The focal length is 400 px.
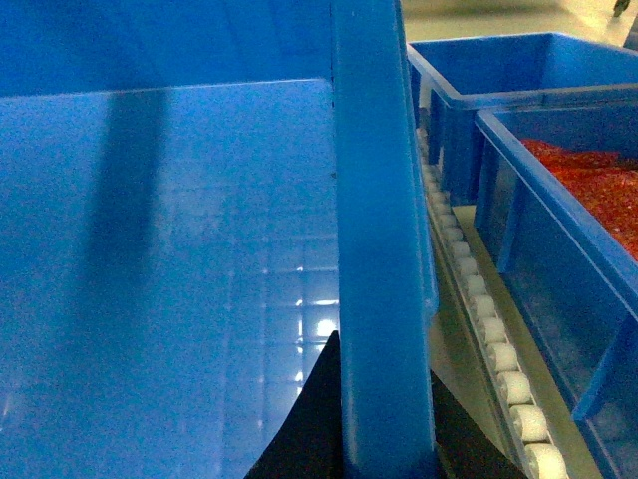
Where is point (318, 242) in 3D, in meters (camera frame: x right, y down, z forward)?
(-0.005, -0.003, 0.258)

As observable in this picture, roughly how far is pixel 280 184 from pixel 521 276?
12.87 inches

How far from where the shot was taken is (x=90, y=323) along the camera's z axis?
238 millimetres

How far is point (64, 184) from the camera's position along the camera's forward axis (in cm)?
27.9

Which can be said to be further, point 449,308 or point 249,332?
point 449,308

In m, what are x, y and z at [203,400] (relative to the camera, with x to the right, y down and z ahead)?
(-0.066, 0.083, 0.215)

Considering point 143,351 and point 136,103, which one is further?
point 136,103

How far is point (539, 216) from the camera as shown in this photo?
15.89 inches

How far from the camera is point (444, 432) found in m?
0.068

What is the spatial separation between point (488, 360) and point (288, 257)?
28.4 centimetres

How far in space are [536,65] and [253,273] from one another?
85.2 centimetres

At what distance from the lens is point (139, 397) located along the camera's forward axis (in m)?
0.218

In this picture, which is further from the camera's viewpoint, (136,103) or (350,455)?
(136,103)

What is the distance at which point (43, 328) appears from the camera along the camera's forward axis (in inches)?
9.42

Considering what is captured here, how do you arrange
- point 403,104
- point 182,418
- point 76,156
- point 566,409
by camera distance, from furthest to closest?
point 566,409 > point 76,156 > point 182,418 > point 403,104

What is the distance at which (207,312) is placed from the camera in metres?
0.236

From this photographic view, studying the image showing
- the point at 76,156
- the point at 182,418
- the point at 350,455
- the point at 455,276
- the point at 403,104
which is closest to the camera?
the point at 350,455

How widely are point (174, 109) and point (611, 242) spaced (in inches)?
13.15

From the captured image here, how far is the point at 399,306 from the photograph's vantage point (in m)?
0.072

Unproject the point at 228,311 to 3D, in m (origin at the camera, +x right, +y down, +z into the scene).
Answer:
(-0.057, 0.038, 0.236)

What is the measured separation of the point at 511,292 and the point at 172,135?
1.390 ft

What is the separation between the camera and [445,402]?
74mm

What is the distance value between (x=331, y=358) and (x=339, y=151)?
0.043m
